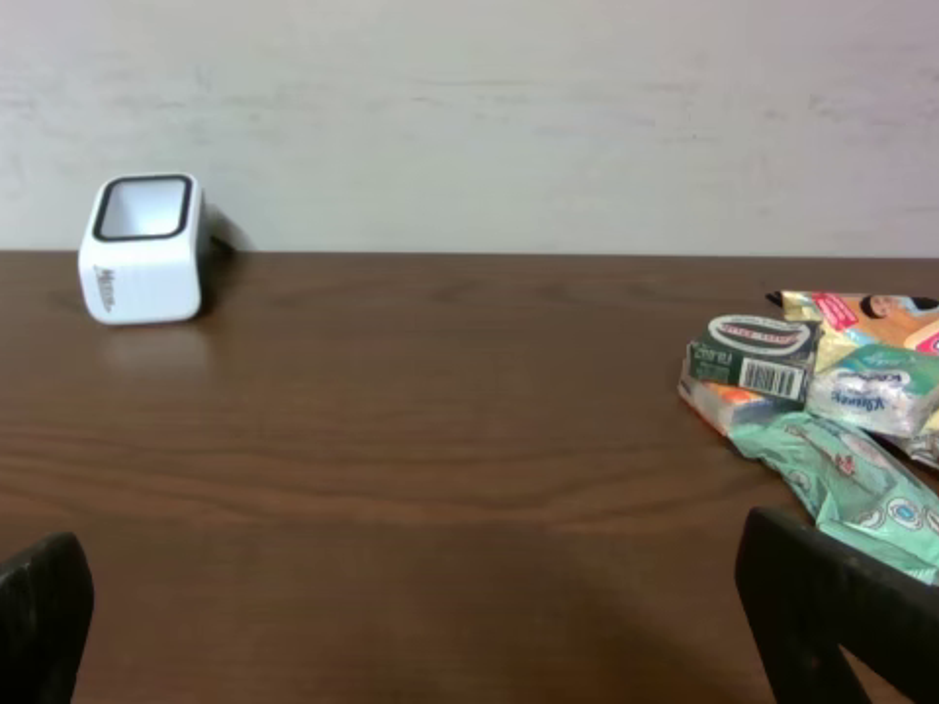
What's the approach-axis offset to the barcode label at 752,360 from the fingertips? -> The fingertips would draw level with the barcode label at 752,360 after a forward move of 25.9 centimetres.
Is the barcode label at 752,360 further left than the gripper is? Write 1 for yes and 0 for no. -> 0
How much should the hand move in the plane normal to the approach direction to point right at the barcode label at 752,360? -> In the gripper frame, pointing the fingers straight at the barcode label at 752,360 calls for a shift of 20.2 centimetres right and 8.6 centimetres down.
